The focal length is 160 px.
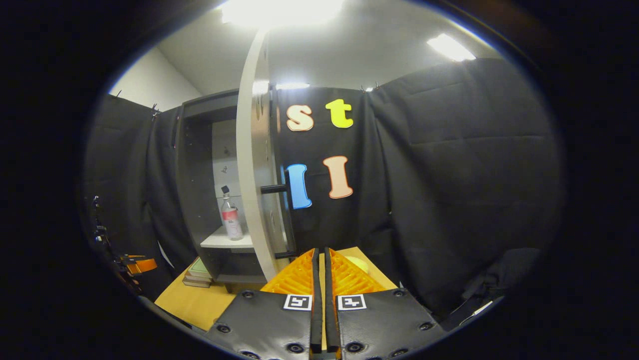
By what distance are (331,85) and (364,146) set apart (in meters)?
0.674

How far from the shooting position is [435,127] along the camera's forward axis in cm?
67.4

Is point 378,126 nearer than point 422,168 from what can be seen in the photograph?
No

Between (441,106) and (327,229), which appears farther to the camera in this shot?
(327,229)

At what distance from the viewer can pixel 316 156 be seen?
1001 millimetres

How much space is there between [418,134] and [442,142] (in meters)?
0.171

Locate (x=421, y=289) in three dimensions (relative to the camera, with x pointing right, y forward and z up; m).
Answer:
(0.672, 0.673, -0.801)

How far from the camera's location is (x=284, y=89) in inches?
37.61

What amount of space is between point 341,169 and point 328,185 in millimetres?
148

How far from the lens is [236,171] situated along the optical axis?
71.8 cm

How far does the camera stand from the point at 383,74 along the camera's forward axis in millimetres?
862

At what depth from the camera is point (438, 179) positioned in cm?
69.5

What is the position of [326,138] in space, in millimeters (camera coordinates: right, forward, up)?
(42, 1031, 347)

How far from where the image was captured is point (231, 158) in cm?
70.2

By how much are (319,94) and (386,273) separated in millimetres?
1616

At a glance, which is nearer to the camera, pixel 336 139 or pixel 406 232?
pixel 406 232

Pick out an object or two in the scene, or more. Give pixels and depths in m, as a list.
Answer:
- door (252, 175): 0.273 m
